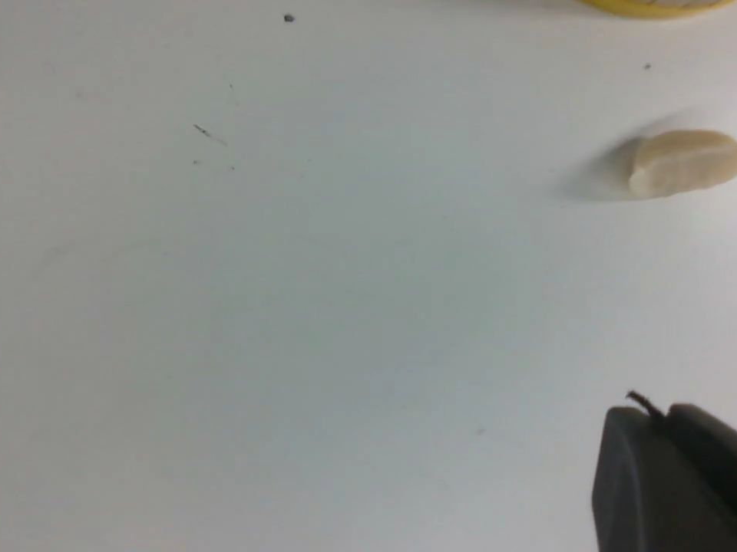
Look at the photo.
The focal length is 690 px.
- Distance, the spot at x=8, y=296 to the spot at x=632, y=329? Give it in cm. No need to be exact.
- That's roughly 28 centimeters.
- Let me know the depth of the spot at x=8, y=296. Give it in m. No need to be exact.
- Maybe 0.28 meters.
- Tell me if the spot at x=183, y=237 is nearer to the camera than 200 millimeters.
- No.
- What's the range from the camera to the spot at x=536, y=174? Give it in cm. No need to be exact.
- It's about 33 centimeters away.
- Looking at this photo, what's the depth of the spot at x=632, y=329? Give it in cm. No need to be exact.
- I'd estimate 34 centimeters.
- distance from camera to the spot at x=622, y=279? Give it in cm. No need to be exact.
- 34 centimeters, roughly.
